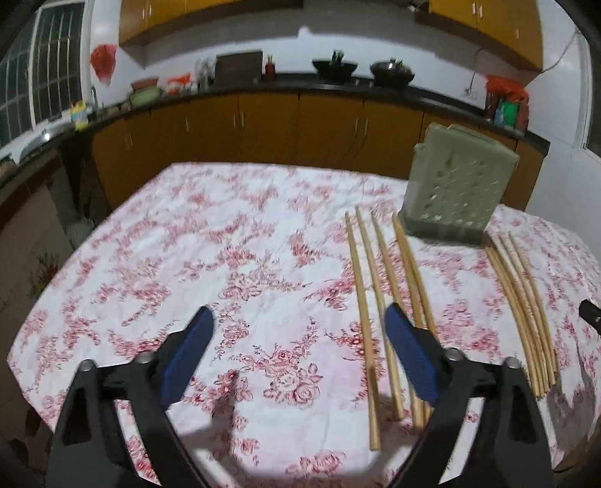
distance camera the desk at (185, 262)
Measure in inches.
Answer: 9.1 in
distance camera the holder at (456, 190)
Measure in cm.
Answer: 23.2 cm
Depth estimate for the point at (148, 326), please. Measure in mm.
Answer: 168 mm
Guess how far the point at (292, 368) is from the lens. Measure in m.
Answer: 0.155 m
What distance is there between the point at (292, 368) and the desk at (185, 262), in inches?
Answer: 6.2 in
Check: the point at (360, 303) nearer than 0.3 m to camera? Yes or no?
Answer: Yes
